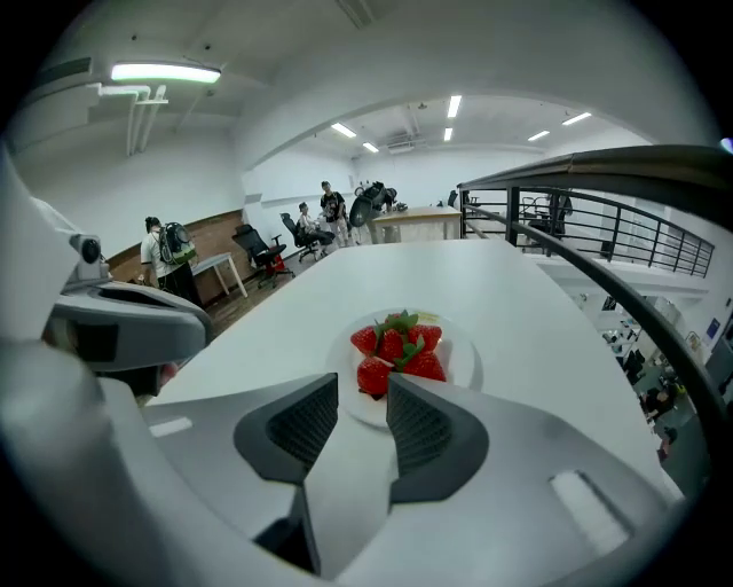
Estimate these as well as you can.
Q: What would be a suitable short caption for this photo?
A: Robot gripper reaching toward strawberries
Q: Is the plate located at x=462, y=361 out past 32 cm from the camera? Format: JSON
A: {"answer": false}
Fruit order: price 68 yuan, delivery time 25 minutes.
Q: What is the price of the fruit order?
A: 68 yuan
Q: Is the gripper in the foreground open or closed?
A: Open
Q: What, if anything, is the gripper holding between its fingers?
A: The gripper is not holding anything between its fingers.
